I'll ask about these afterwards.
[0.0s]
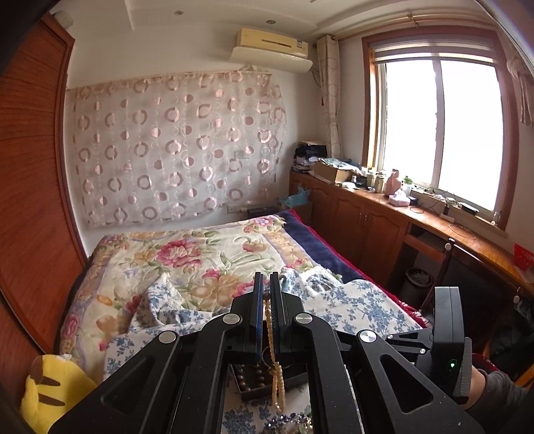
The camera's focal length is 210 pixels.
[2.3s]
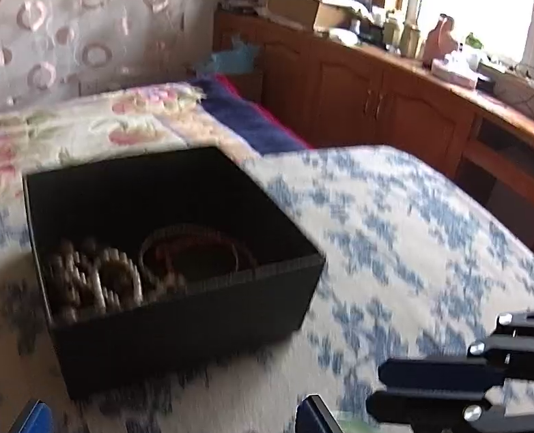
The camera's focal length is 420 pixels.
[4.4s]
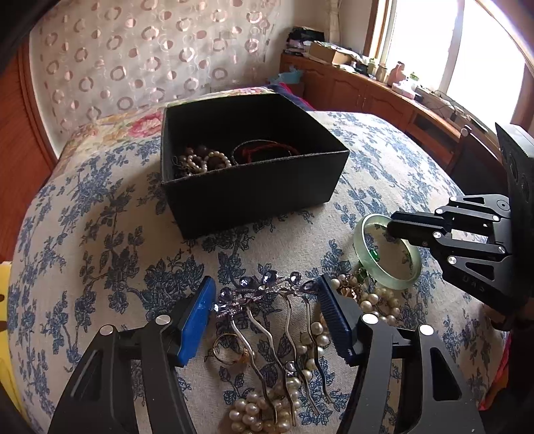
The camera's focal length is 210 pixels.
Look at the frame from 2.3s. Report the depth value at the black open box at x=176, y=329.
About 0.17 metres.
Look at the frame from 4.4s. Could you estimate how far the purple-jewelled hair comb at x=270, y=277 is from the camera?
Approximately 0.13 metres.
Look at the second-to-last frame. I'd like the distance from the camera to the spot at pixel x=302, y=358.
0.21 metres.
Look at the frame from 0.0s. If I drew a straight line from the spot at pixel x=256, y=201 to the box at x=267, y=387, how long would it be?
approx 2.14 metres
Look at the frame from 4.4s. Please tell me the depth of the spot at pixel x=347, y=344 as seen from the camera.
It's about 0.06 metres away.
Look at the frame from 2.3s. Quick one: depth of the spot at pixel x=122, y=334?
Roughly 0.15 metres.
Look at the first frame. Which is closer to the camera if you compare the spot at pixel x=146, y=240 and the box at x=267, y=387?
the box at x=267, y=387
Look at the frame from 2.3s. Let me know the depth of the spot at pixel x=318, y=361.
Estimated at 0.22 metres.
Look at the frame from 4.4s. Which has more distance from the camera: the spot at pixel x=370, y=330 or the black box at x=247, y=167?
The black box at x=247, y=167 is further away.
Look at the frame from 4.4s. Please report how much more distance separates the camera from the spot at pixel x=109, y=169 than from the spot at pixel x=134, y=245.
Estimated 0.05 metres.
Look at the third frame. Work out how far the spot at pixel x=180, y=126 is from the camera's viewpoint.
About 0.18 metres from the camera.
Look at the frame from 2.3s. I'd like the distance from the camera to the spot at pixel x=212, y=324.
0.18 metres, roughly.
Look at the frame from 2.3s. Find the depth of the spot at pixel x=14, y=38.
The depth is 1.58 metres.
